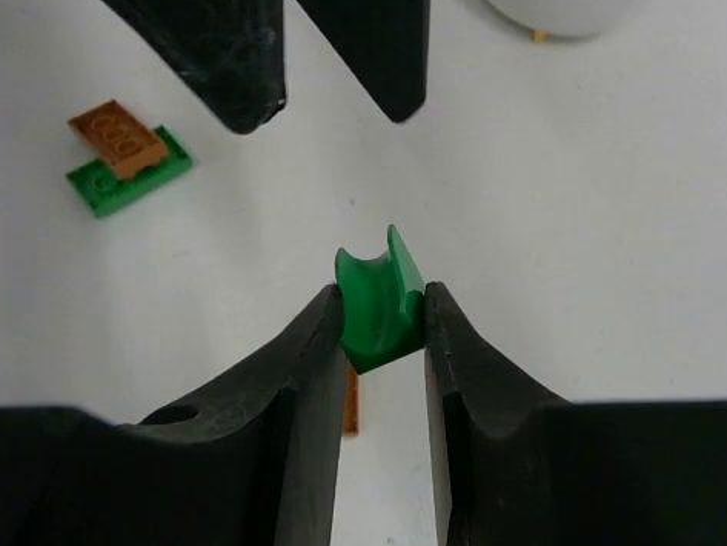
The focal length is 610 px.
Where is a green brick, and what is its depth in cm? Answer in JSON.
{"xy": [106, 193], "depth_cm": 34.6}
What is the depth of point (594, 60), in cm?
50.0
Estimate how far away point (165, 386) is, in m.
0.31
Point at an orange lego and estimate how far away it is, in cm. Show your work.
Position in the image: (126, 146)
Opposite edges: (99, 156), (137, 120)
Size in the image = √((137 − 99)² + (156 − 120)²) = 52 px
Physical size ≈ 3.2 cm
Depth = focal length × physical size / size in the image = 610 × 3.2 / 52 = 37.5 cm
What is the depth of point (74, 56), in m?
0.40
